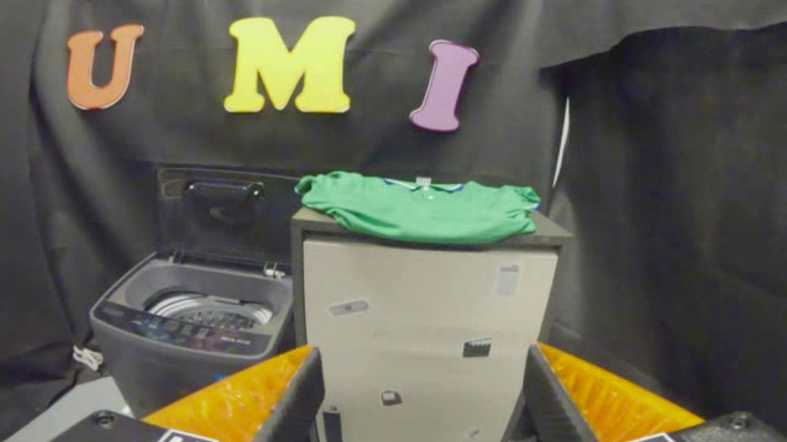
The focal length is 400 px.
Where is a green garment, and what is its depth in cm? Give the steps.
Pixel: (423, 208)
Endpoints: (299, 201), (534, 220)
Span in the image = √((534 − 299)² + (220 − 201)²) = 236 px
Real span ≈ 32.4 cm
Depth = focal length × real span / span in the image = 400 × 32.4 / 236 = 54.9 cm
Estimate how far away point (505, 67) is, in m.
1.12
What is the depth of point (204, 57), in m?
0.94
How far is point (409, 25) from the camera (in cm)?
103.9
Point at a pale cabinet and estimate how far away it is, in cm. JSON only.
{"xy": [423, 366], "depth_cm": 55.5}
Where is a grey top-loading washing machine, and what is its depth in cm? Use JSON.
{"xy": [189, 337], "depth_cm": 51.8}
